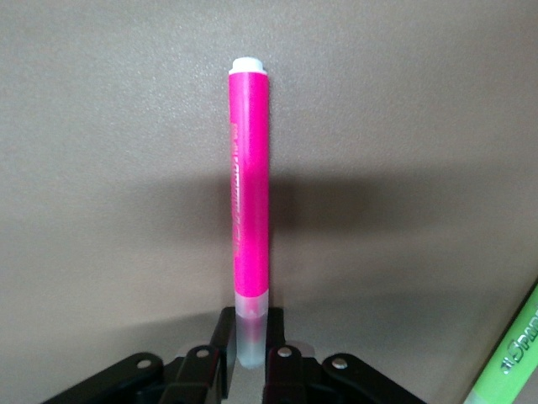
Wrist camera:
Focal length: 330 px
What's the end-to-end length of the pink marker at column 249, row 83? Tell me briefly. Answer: Looks like 12.9 cm.
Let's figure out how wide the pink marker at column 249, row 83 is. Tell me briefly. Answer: My estimate is 1.4 cm.
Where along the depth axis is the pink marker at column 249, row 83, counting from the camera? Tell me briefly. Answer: Roughly 11.5 cm.
